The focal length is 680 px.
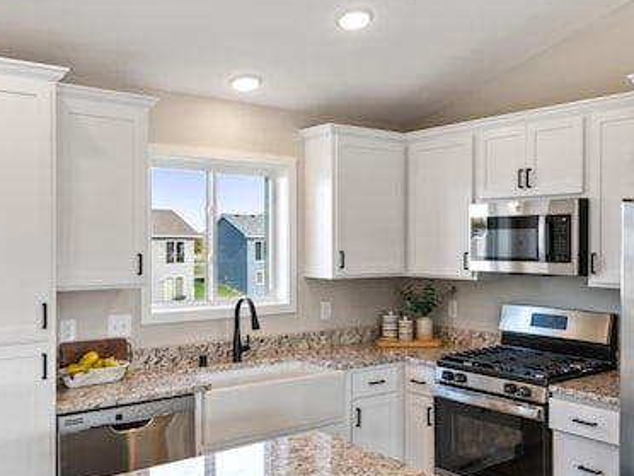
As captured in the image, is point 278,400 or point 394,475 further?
point 278,400

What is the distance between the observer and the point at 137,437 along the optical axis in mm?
3060

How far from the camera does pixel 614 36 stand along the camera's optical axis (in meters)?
3.54

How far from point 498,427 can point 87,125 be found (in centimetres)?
241

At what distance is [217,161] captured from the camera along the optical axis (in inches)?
157

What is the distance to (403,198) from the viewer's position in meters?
4.35

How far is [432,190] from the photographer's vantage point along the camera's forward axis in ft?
13.6

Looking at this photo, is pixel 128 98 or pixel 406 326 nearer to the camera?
pixel 128 98

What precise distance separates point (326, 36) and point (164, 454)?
2139 millimetres

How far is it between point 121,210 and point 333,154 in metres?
1.33

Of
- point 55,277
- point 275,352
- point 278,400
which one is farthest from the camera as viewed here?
point 275,352

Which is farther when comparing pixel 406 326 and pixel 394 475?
pixel 406 326

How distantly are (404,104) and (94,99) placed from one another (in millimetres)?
1993

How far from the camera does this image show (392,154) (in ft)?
14.1

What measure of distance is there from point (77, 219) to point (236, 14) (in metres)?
1.16

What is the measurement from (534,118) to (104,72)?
2210 mm

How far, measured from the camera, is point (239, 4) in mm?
3083

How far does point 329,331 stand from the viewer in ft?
14.4

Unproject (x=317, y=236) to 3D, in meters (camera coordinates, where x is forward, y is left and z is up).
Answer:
(4.18, -0.01, 0.01)

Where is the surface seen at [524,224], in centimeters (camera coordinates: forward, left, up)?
(353, -110, 7)

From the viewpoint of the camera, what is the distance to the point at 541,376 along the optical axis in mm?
3082

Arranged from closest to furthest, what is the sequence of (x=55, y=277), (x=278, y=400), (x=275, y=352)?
(x=55, y=277) < (x=278, y=400) < (x=275, y=352)

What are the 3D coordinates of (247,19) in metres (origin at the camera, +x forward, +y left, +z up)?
(3.21, 0.31, 1.00)
